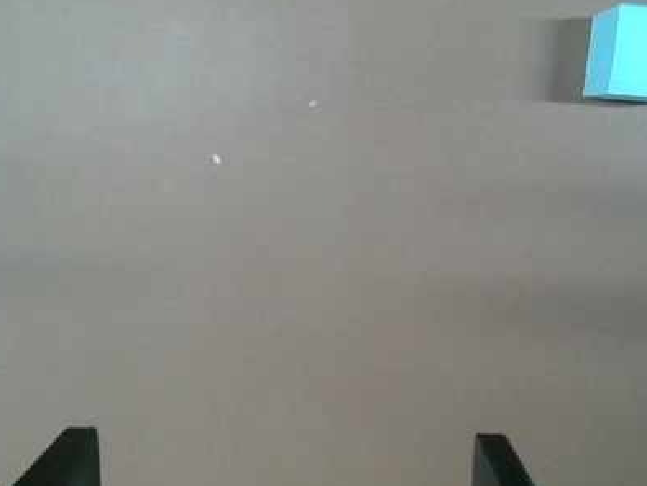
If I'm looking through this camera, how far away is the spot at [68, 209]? 20.9 in.
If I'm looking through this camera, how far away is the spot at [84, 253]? 21.2 in.
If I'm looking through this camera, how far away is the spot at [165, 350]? 21.6 in.
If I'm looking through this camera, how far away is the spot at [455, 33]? 18.8 in.
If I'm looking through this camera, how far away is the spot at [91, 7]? 19.6 in.
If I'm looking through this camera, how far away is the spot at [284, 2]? 19.1 in.
